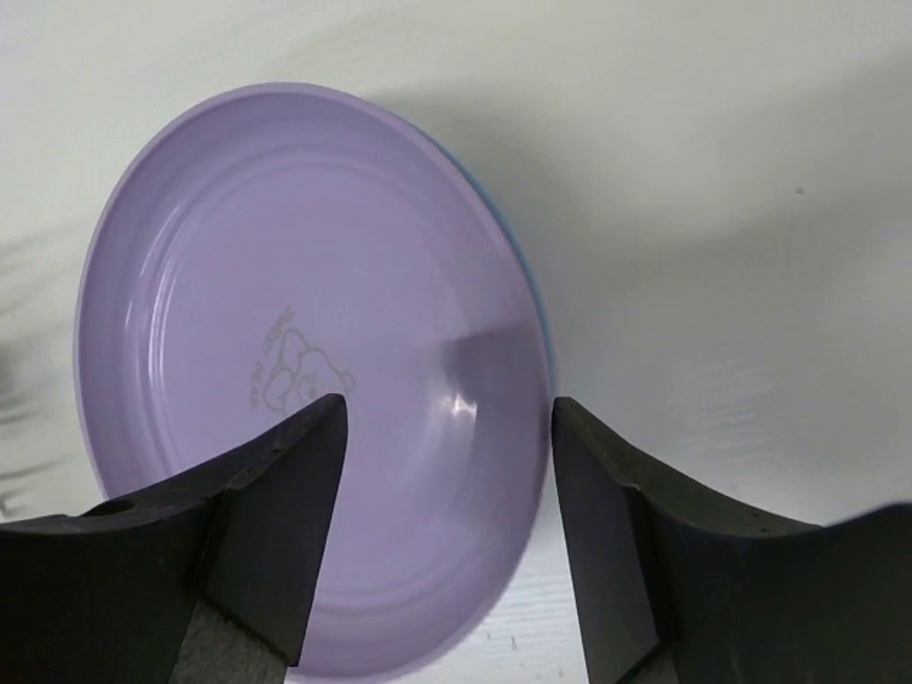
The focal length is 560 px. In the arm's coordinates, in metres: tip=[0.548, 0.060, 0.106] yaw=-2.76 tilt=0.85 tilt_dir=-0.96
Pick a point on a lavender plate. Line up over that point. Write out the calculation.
Lavender plate: pixel (292, 250)
Where the gripper would land: (478, 390)
Gap right in the picture ≈ -0.071 m
Gap up in the picture ≈ 0.048 m
Picture right, in the arm's axes = (cos(yaw), sin(yaw)) = (cos(-2.76), sin(-2.76)) = (-0.928, -0.372)
Picture up, in the arm's axes = (-sin(yaw), cos(yaw)) = (0.372, -0.928)
Move = gap right × picture right + gap up × picture up = -0.071 × (-0.928, -0.372) + 0.048 × (0.372, -0.928) = (0.084, -0.018) m
Target = tip + move = (0.548, 0.060) + (0.084, -0.018) = (0.632, 0.042) m
Length of the move = √(0.084² + (-0.018)²) = 0.086 m
Lined up before moving (within 0.02 m)? 0.086 ≥ 0.02, so no
